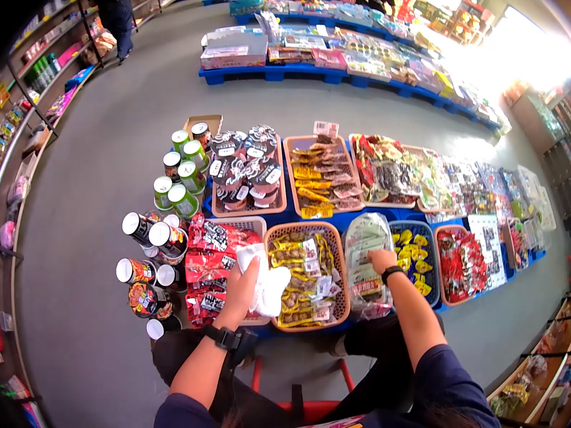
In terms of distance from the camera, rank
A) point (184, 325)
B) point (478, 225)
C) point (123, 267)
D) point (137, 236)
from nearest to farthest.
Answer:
point (123, 267) → point (137, 236) → point (184, 325) → point (478, 225)

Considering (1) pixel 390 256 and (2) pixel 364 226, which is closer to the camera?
(1) pixel 390 256

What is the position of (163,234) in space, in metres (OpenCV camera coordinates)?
(-0.330, 0.051, 0.527)

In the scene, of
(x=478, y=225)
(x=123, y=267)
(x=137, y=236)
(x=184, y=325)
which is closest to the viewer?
(x=123, y=267)

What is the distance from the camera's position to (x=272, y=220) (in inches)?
30.33

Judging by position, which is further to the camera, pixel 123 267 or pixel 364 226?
pixel 364 226

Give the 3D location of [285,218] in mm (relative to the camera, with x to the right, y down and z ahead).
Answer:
(1, 15, 772)

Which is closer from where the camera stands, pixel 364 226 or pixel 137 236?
pixel 137 236

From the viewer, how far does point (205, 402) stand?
0.832 feet

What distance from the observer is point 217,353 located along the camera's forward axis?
0.30m

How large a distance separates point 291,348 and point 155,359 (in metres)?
0.58

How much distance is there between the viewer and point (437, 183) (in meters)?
0.82

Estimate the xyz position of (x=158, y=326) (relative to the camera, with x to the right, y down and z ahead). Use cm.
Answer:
(-40.6, 34.2, 53.9)

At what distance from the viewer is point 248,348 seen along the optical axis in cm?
35.7

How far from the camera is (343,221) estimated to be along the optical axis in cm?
79.4

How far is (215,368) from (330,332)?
1.772ft

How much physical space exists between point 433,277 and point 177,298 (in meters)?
0.97

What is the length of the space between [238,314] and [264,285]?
0.08 meters

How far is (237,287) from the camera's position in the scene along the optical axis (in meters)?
0.36

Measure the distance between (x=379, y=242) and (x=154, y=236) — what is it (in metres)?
0.69

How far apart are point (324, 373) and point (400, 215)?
74.2 centimetres

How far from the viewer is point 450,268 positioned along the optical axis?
63.2cm

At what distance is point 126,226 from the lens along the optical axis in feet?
1.70
